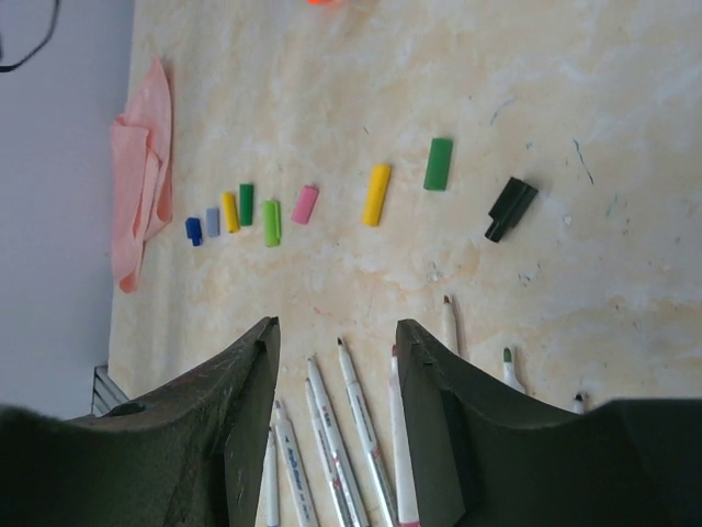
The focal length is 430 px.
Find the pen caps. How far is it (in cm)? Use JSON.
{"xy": [376, 194], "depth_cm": 28.9}
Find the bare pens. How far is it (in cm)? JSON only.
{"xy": [355, 403], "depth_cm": 29.5}
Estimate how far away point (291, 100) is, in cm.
37.7
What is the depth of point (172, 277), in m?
0.550
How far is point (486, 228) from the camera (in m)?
0.239
